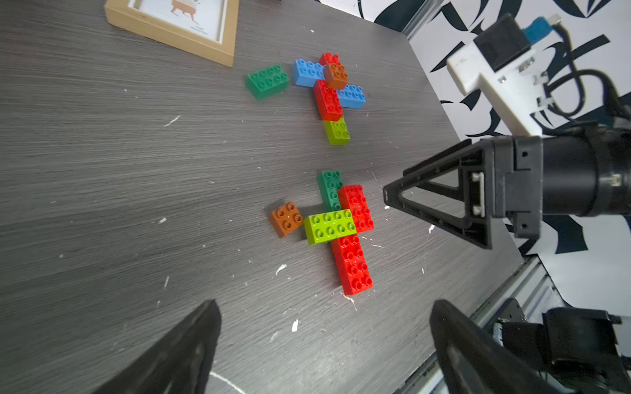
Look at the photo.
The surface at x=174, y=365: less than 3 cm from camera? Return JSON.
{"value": false}
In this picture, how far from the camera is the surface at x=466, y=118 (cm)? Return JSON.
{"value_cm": 67.2}
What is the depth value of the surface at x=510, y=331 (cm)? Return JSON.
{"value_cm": 36.5}
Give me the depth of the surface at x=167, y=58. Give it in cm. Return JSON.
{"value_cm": 29.7}
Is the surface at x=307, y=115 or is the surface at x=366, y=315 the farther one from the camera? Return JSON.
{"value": "surface at x=307, y=115"}
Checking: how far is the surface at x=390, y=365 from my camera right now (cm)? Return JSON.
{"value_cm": 28.5}
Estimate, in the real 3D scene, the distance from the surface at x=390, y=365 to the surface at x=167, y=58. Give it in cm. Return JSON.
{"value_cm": 48.3}
